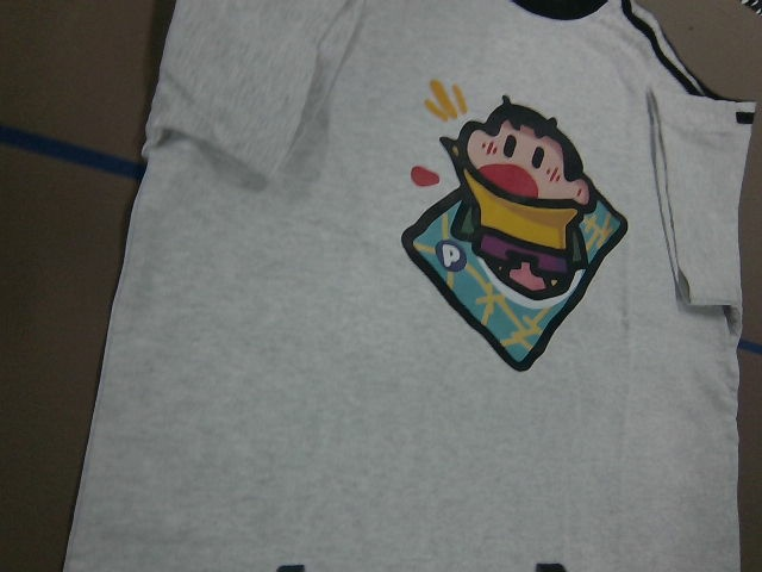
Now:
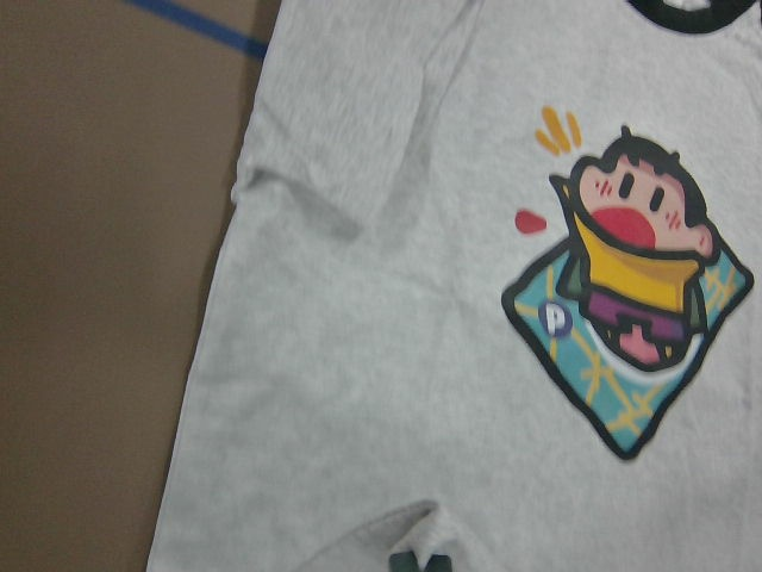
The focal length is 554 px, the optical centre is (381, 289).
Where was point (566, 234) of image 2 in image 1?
[457, 186]
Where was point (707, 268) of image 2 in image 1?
[586, 215]
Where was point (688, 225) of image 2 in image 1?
[567, 179]
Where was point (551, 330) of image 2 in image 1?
[448, 265]
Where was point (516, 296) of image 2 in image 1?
[414, 237]
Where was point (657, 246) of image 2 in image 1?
[540, 196]
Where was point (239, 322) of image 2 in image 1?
[158, 263]
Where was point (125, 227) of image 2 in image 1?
[41, 175]
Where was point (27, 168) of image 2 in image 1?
out of view
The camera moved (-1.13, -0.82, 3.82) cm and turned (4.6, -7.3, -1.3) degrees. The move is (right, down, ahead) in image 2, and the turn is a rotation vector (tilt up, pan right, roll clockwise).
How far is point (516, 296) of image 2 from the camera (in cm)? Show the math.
Match in image 1: (414, 237)
Lens distortion: small
Corrected for the turn = (414, 237) rotated by (-4.6, 7.3, 1.3) degrees = (486, 283)
Disparity in x = 486 - 516 = -30 px
Pixels from centre = 486 - 381 = 105 px
Depth = (focal length × move right - pixels from centre × move ahead) / disparity = (554 × (-1.13) - 105 × 3.82) / (-30) = (-626.02 - 401.1) / (-30) = -1027.12 / (-30) = 34.2 cm
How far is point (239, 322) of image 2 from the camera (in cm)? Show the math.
Match in image 1: (158, 263)
Lens distortion: small
Corrected for the turn = (158, 263) rotated by (-4.6, 7.3, 1.3) degrees = (237, 304)
Disparity in y = 304 - 322 = -18 px
Pixels from centre = 304 - 289 = 15 px
Depth = (focal length × move down - pixels from centre × move ahead) / disparity = (554 × (-0.82) - 15 × 3.82) / (-18) = (-454.28 - 57.3) / (-18) = -511.58 / (-18) = 28.4 cm
